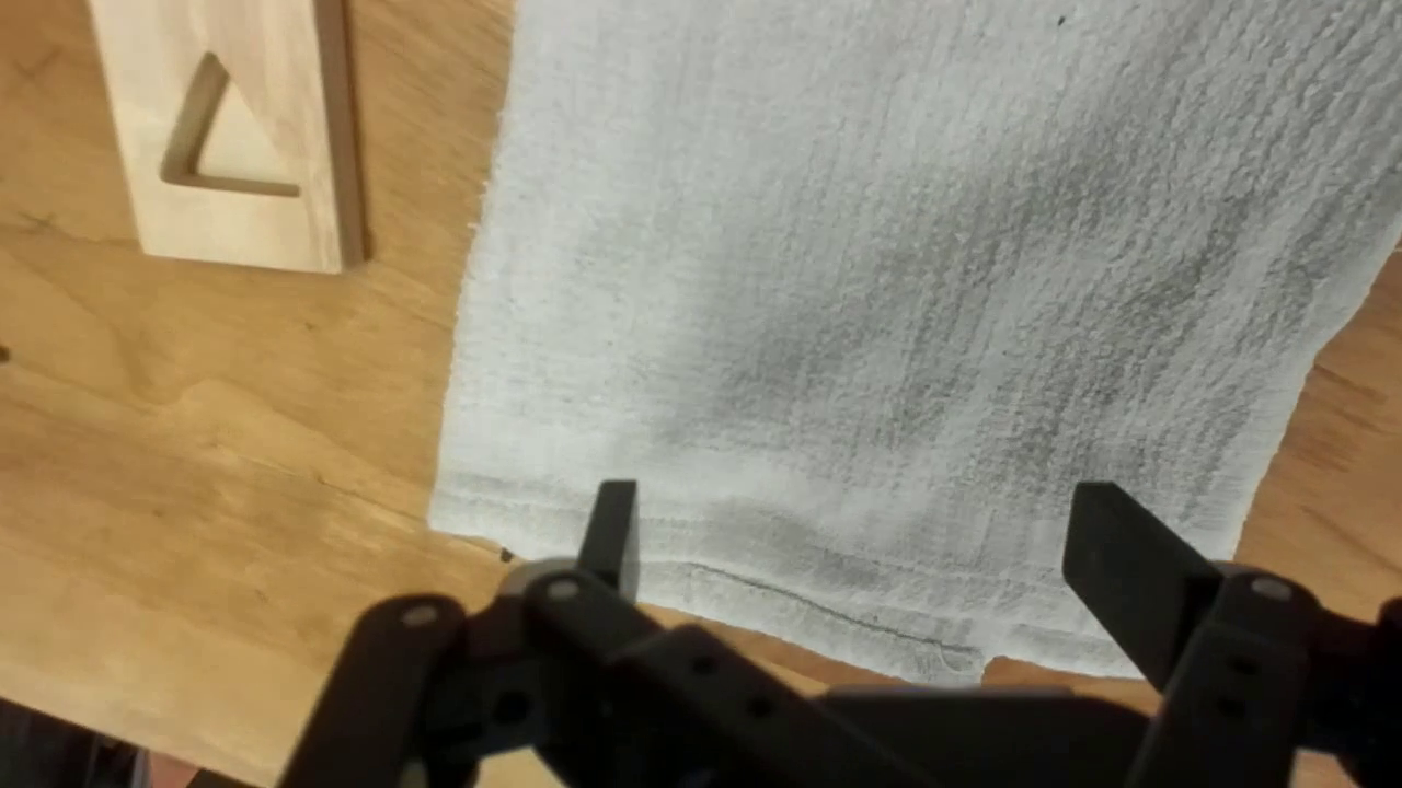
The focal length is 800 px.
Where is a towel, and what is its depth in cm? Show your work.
Position in the image: (831, 284)
Edges: (455, 341), (1326, 341)
Size in pixels = 1326 - 455 = 871 px
Real size ≈ 22.1 cm
Depth = focal length × real size / size in pixels = 800 × 22.1 / 871 = 20.3 cm
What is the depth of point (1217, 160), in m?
0.177
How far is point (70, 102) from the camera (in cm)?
20.9
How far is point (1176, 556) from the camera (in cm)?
12.5
